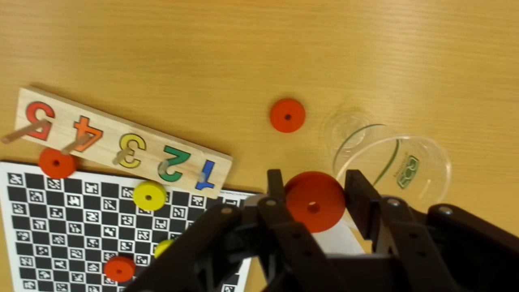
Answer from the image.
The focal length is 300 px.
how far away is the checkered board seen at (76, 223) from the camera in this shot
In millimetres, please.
Depth: 355 mm.
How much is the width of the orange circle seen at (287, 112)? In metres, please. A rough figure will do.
That'd be about 0.04 m.
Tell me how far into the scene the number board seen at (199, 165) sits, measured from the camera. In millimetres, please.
Close to 321 mm.
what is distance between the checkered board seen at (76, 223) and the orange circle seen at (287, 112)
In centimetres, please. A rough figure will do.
Estimated: 28 cm.
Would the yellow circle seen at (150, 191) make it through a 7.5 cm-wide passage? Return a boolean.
True
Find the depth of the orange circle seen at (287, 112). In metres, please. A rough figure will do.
0.31 m from the camera.
